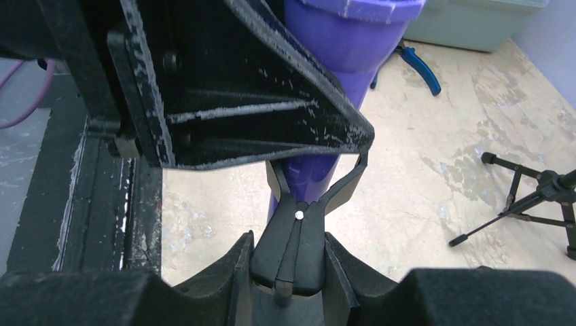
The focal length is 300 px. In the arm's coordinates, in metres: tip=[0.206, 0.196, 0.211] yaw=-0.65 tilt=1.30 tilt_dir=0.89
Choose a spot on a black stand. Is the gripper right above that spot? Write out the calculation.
Black stand: pixel (555, 189)
Where the gripper would land: (288, 239)
Gap right in the picture ≈ 0.301 m
Gap up in the picture ≈ 0.095 m
Picture right, in the arm's axes = (cos(yaw), sin(yaw)) = (cos(-0.65), sin(-0.65)) = (0.796, -0.605)
Picture up, in the arm's axes = (-sin(yaw), cos(yaw)) = (0.605, 0.796)
Move = gap right · picture right + gap up · picture up = 0.301 · (0.796, -0.605) + 0.095 · (0.605, 0.796) = (0.297, -0.106) m
New position = tip + move = (0.206, 0.196) + (0.297, -0.106) = (0.503, 0.090) m
Distance to move = √(0.297² + (-0.106)²) = 0.315 m
Lined up (within 0.02 m)? 0.315 ≥ 0.02, so no
